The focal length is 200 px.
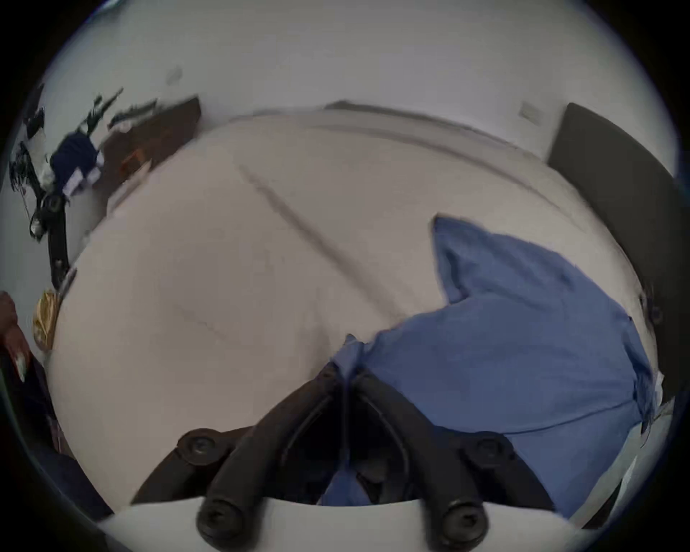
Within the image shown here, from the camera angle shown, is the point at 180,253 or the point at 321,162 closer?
the point at 180,253

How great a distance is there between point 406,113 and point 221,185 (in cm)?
100.5

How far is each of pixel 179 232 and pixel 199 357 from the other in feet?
0.712

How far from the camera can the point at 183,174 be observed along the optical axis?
0.384 metres

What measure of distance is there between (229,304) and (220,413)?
0.349 ft

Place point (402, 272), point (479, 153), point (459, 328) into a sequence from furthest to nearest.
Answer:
point (479, 153), point (402, 272), point (459, 328)

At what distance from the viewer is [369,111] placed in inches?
29.54

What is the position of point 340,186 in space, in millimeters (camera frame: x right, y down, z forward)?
(-8, -143, 304)

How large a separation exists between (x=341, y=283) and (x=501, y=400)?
7.61 inches

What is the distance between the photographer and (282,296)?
0.193 meters

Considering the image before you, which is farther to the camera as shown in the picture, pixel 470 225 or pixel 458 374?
pixel 470 225

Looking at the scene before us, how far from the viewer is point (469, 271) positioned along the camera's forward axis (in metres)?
0.198

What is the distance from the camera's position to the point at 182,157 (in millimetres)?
481

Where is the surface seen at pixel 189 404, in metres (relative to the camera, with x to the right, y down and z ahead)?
(-0.142, 0.117, 0.126)

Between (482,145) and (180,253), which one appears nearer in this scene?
(180,253)

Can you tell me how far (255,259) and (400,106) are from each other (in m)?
1.108

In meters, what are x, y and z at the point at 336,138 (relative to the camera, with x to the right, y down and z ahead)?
(-0.024, -0.359, 0.452)

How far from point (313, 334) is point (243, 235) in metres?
0.163

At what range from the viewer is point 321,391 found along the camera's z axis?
7.6 cm

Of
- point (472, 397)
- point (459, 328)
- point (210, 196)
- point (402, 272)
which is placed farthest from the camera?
point (210, 196)

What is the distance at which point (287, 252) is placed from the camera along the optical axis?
0.225m

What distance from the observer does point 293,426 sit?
5.5cm

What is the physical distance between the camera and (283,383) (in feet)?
0.483
